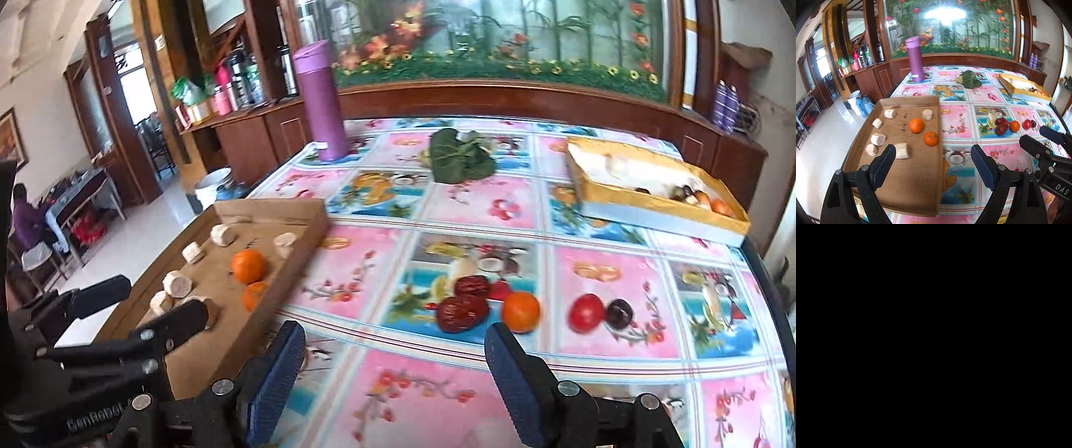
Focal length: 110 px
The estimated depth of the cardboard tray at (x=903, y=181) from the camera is 6.7 in.
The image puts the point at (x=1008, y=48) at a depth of 37.5 in.
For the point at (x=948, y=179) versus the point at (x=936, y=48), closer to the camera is the point at (x=948, y=179).
